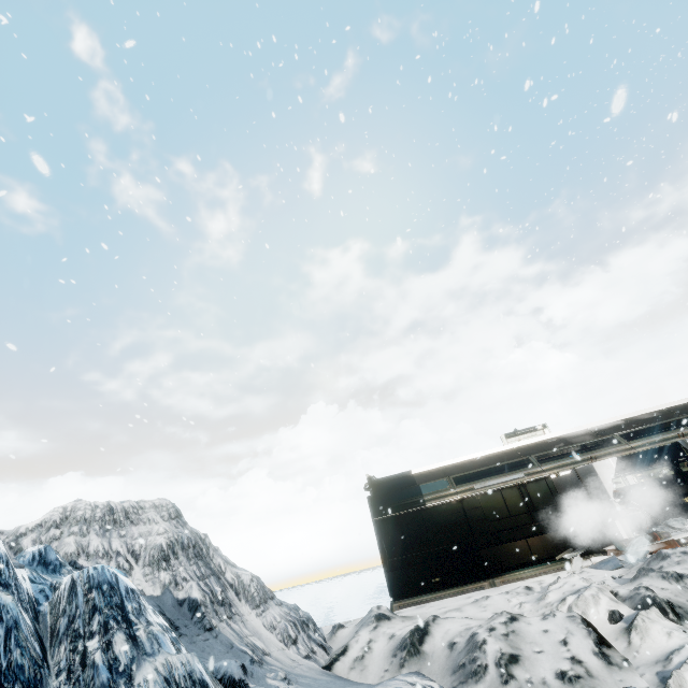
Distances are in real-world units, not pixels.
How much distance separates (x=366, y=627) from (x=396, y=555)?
380 centimetres

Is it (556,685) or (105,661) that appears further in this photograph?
(556,685)

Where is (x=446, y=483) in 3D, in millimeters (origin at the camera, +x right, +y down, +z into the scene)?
(4437, 6017, 14867)

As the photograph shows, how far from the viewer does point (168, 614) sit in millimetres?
7500

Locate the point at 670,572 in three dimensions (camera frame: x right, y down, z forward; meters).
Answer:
(7.84, 5.49, 8.27)

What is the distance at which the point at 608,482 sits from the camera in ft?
41.5

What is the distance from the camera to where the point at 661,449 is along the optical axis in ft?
63.9

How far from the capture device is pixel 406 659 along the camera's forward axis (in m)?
8.05

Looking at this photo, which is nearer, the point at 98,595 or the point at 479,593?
the point at 98,595

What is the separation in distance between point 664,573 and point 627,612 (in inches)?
68.4

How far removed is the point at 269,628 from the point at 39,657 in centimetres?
571

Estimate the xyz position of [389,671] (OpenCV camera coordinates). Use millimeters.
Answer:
(1056, 7568, 7953)

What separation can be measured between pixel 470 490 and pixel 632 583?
5.82m

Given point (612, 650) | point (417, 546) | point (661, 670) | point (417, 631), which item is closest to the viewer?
point (661, 670)

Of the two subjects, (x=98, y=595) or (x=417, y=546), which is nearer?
(x=98, y=595)

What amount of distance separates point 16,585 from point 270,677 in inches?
187

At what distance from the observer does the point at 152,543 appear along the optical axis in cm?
893

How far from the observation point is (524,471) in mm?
14242

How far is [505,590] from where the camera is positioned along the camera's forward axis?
35.8 feet

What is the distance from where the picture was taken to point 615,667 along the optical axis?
633cm

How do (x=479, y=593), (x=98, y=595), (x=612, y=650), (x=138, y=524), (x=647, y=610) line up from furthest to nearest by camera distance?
(x=479, y=593)
(x=138, y=524)
(x=647, y=610)
(x=612, y=650)
(x=98, y=595)

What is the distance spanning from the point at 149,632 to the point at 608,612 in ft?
30.6

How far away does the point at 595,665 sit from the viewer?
6.39 meters
